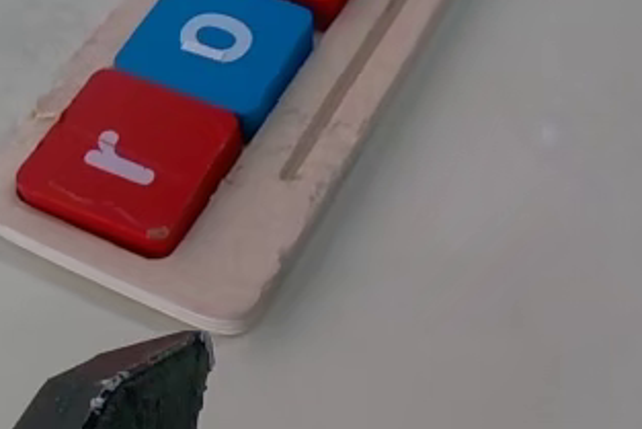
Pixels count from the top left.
Jaw opening for the red square block @ column 136, row 154?
0.033 meters, roughly.
Estimate the camera's range to the red square block @ column 136, row 154.
Approximately 0.150 meters.
